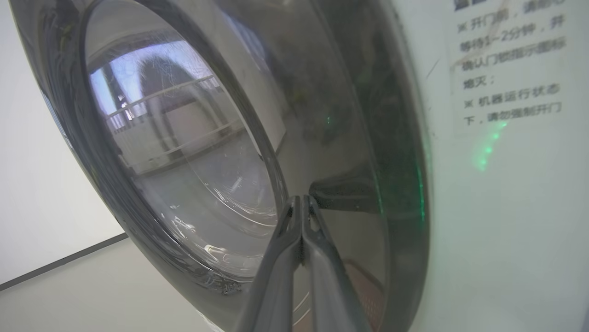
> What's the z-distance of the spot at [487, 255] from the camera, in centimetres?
Estimated at 7.9 cm.
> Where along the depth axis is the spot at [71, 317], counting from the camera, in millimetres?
The spot at [71, 317] sits about 760 mm away.
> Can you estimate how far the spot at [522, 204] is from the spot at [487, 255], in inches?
Estimated: 0.9 in.
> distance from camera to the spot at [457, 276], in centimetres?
Somewhere near 8.9 cm.
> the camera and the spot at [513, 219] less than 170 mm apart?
yep
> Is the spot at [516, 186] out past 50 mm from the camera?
yep
